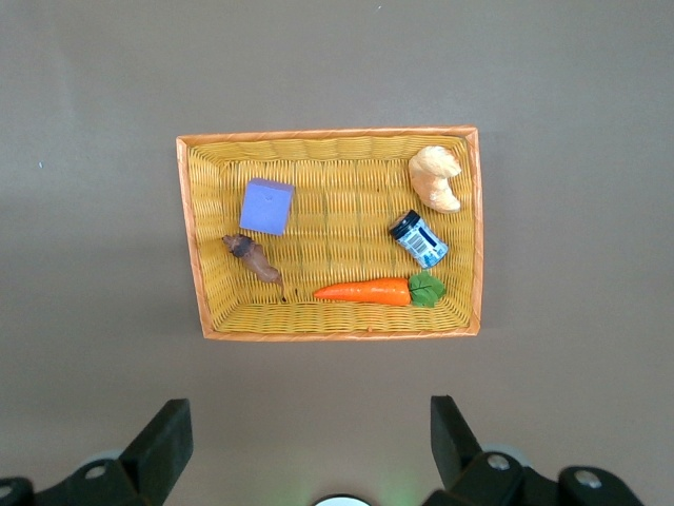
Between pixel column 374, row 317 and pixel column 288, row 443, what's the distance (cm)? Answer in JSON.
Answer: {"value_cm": 27.3}
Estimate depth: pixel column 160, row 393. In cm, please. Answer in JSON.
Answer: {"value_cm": 66.7}
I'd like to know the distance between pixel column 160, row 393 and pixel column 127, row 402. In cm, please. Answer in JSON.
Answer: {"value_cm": 5.9}
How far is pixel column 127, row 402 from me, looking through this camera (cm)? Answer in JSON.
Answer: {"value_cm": 67.1}
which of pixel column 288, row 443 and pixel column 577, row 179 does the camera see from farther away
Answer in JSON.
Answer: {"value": "pixel column 288, row 443"}
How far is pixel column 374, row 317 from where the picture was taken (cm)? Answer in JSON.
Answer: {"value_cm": 59.5}
